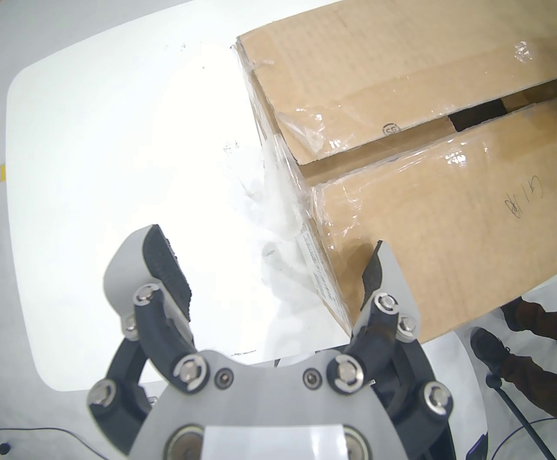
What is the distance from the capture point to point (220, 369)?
0.060 metres

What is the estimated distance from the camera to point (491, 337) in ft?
2.618

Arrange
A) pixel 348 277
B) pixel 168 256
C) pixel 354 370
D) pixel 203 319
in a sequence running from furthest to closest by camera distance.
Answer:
pixel 203 319
pixel 348 277
pixel 168 256
pixel 354 370

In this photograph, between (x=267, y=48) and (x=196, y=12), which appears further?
(x=196, y=12)

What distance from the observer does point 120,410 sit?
6.1 centimetres

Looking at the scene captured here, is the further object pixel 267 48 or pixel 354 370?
pixel 267 48

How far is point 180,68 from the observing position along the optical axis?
31.7 cm

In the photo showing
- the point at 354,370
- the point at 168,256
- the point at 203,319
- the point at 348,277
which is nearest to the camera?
the point at 354,370

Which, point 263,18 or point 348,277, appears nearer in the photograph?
point 348,277

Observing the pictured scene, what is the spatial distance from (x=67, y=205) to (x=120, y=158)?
0.117m

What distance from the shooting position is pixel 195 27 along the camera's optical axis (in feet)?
1.048

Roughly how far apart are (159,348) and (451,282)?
162 millimetres

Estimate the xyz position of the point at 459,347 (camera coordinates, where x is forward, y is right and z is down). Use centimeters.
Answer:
(54.9, 53.4, 32.8)

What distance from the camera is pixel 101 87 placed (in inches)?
12.71

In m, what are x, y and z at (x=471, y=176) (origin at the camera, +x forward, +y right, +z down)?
(0.118, 0.120, -0.033)

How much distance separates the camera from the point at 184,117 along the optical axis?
313 millimetres

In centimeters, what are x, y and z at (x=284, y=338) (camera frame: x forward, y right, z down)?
(29.3, 2.0, 15.2)

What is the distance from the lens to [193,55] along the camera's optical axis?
0.317 meters

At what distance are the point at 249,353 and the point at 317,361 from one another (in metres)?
0.271

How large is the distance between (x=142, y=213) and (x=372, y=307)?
1.091 ft

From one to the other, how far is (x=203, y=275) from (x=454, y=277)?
28.0 cm

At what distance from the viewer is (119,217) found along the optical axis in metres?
0.311

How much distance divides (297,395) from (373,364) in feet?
0.085
